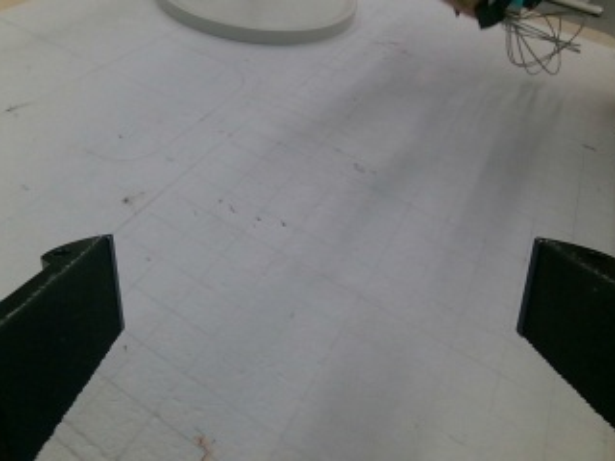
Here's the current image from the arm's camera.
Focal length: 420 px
For this image, determine the depth of the spot at [492, 381].
19.9 centimeters.
What's farther from the viewpoint: the spot at [590, 358] or the spot at [516, 423]?
The spot at [516, 423].
What's the camera depth reading for the spot at [450, 431]?
17.9 centimeters.
In terms of depth, which comes first from the camera: the spot at [600, 35] or the spot at [131, 62]?
The spot at [131, 62].
Given 40 centimeters, is the spot at [252, 198] nearer the camera than that? Return a boolean.
True
What distance separates the spot at [590, 358] from the spot at [252, 198]?
19.9 centimeters.
